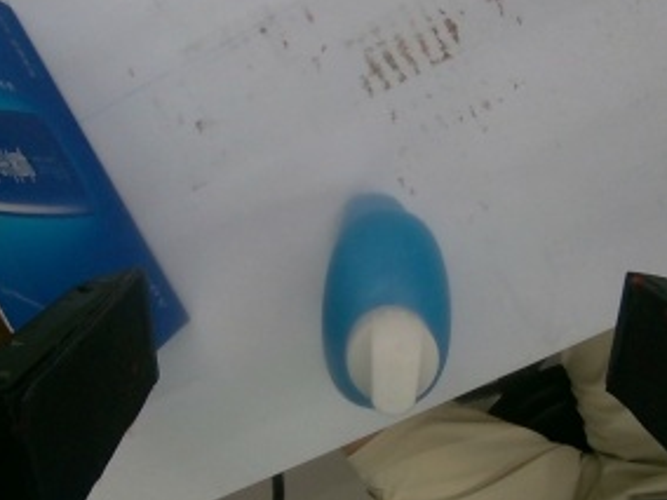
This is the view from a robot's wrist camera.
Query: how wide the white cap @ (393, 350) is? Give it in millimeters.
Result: 33 mm.
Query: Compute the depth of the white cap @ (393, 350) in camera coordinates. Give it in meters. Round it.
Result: 0.17 m.
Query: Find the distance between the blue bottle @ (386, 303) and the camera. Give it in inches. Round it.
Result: 8 in.
